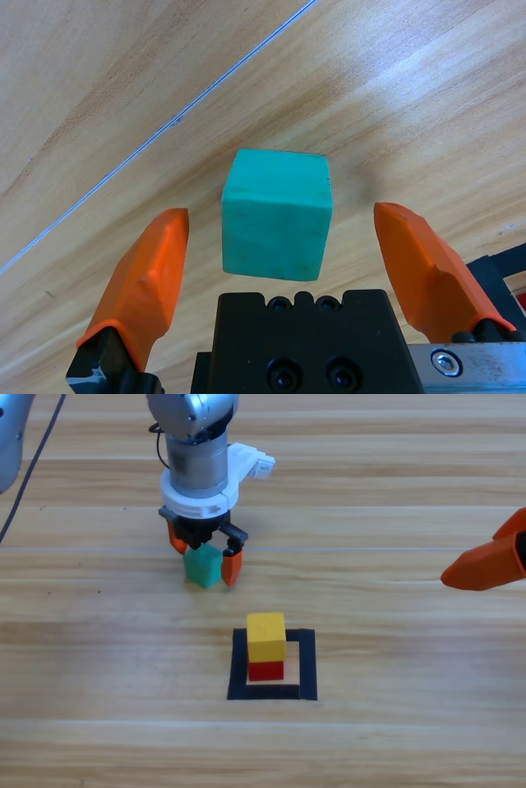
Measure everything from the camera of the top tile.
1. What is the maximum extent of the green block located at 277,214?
approx. 5.5 centimeters
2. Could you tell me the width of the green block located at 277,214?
approx. 3.9 centimeters
